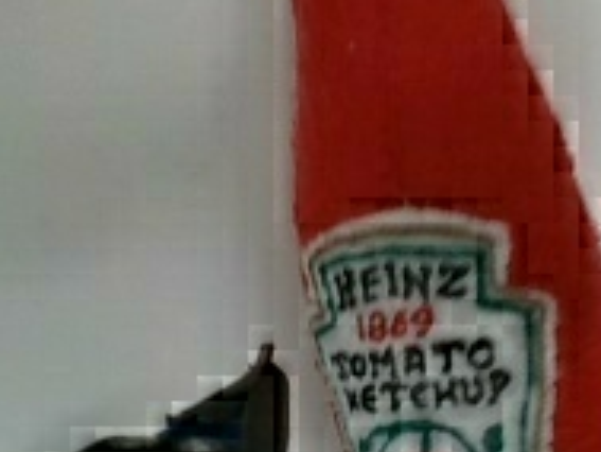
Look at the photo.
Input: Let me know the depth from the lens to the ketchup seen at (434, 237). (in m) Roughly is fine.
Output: 0.17 m.
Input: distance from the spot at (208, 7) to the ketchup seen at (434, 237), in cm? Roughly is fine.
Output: 8 cm.
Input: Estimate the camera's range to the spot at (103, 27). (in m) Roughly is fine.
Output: 0.22 m.
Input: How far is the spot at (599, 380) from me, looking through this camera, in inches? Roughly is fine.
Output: 7 in.
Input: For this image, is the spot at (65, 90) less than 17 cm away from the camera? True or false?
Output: False.
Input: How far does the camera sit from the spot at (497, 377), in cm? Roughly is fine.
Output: 18 cm.
